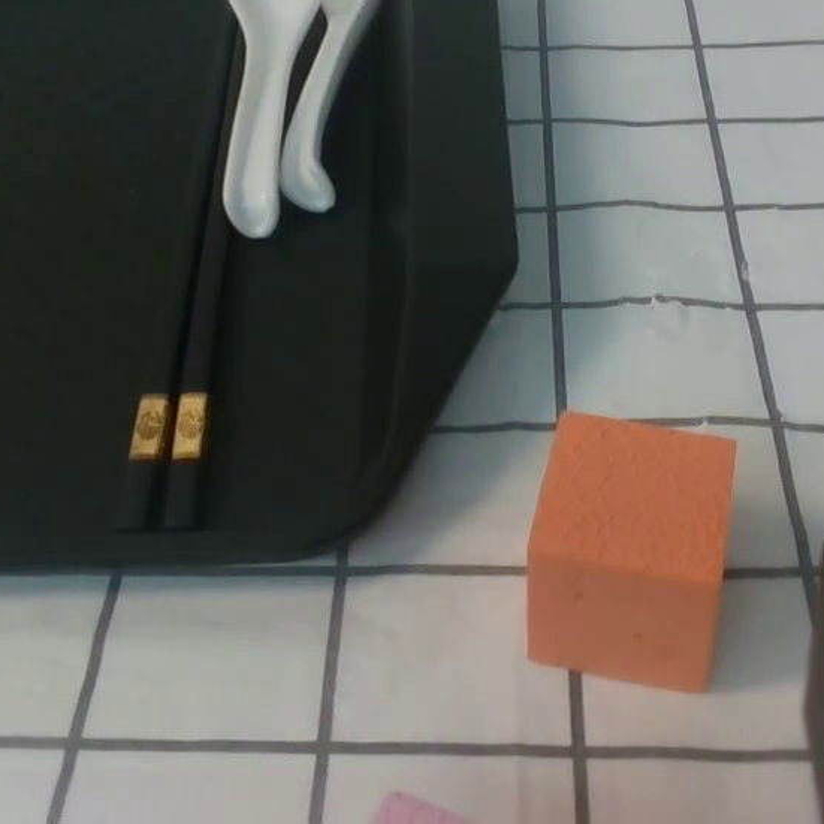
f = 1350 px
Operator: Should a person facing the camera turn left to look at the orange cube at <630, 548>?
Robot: yes
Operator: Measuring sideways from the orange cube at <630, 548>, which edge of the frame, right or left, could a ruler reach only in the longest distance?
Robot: left
